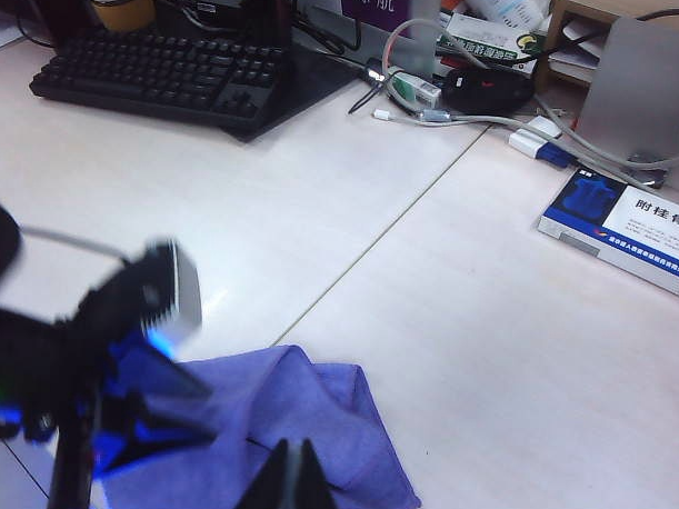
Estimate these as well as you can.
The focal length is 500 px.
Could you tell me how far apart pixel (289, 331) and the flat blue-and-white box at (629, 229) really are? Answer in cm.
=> About 34.8 cm
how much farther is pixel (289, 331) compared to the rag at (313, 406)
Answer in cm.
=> About 7.7 cm
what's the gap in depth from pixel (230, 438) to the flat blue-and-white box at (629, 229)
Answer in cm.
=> About 12.7 cm
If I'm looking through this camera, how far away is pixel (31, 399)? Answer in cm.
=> About 27.4 cm
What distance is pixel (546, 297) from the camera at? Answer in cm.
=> About 48.3 cm
